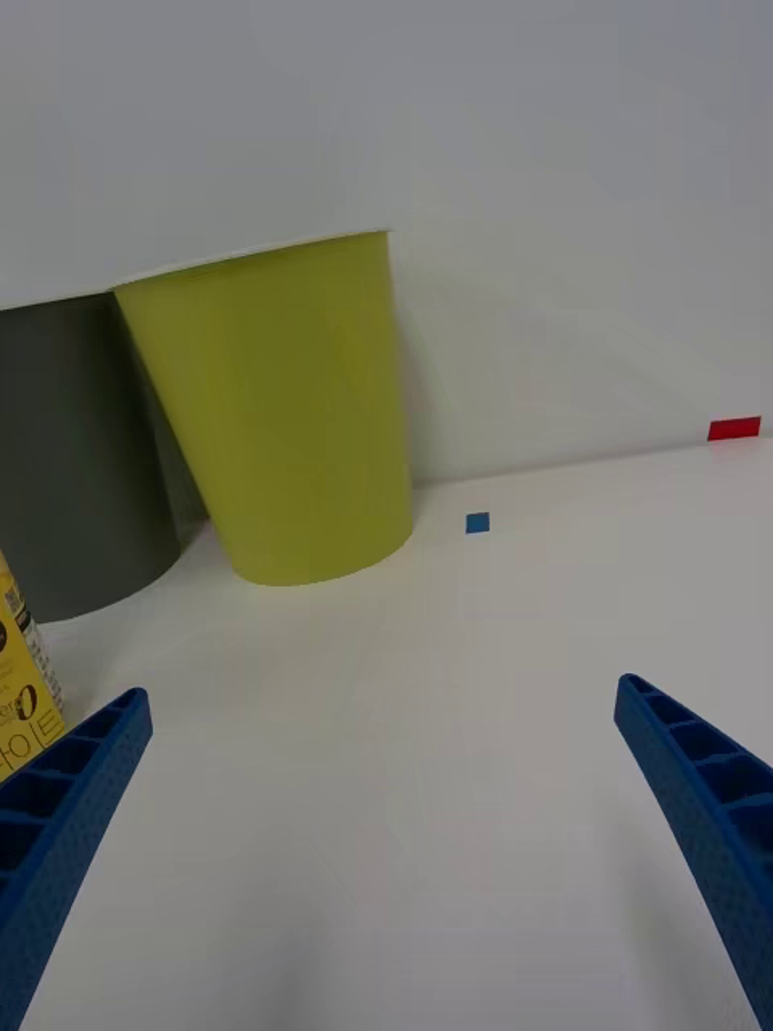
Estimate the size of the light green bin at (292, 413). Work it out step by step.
Physical size ≈ 22.5 cm
Edges: (249, 257), (316, 582)
Apparent size = √((316 - 249)² + (582 - 257)²) = 332 px
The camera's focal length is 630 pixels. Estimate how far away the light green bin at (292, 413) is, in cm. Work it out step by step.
Distance from the camera = focal length · physical size / apparent size = 630 · 22.5 / 332 = 42.7 cm
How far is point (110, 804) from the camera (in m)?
0.121
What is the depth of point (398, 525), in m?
0.494
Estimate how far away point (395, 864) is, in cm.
24.0
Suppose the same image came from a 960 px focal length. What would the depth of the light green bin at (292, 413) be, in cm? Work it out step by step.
Distance from the camera = focal length · physical size / apparent size = 960 · 22.5 / 332 = 65.1 cm
